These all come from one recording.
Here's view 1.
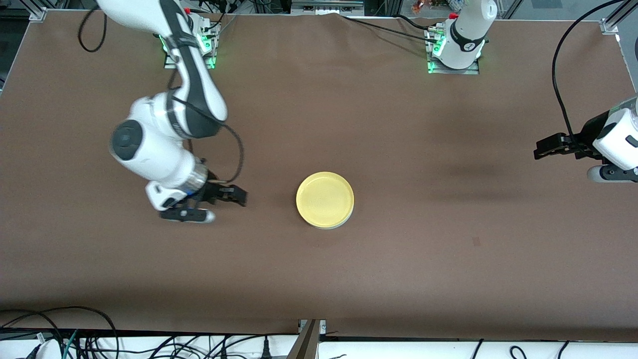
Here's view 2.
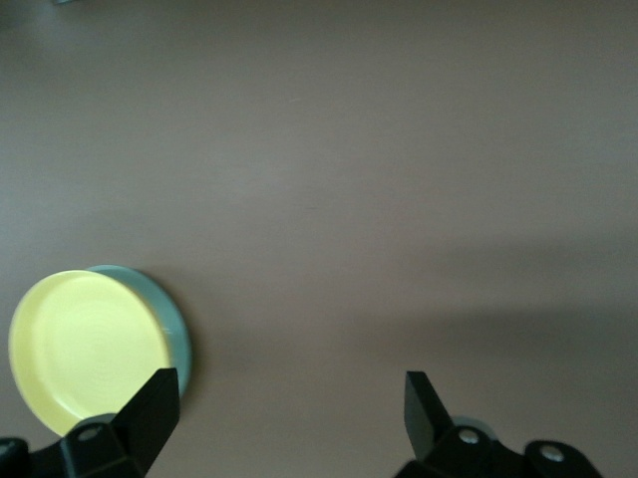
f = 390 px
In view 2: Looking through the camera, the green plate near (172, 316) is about 15.3 in away.
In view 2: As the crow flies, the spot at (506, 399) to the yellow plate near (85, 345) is 16.7 in.
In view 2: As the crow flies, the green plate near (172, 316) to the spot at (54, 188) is 8.0 in.
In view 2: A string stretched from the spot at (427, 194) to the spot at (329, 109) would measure 4.7 in.
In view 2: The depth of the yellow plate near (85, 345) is 16.2 in.
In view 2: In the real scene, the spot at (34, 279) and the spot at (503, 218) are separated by 19.8 in, point to point.
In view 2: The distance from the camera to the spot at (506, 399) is 13.1 in.
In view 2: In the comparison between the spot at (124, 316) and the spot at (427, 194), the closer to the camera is the spot at (427, 194).
